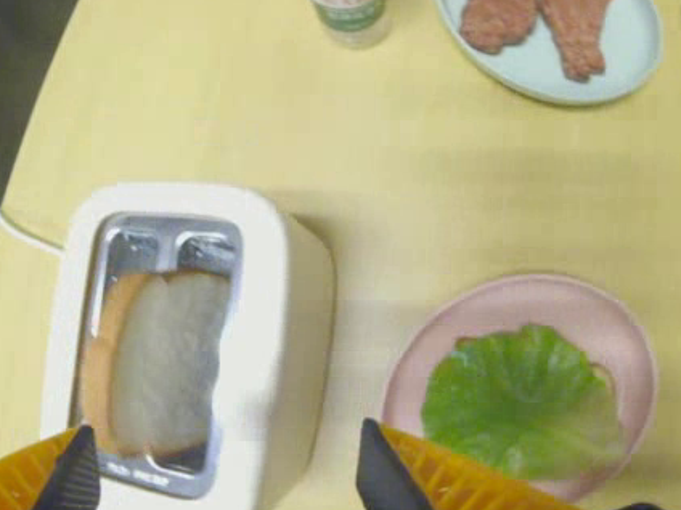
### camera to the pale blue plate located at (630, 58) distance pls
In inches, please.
14.9 inches

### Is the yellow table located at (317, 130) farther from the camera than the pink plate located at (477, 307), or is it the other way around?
The yellow table

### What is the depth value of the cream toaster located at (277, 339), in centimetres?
22.9 centimetres

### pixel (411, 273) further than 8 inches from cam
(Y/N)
Y

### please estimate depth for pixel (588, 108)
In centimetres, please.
39.1 centimetres

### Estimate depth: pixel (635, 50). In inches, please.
14.9 inches

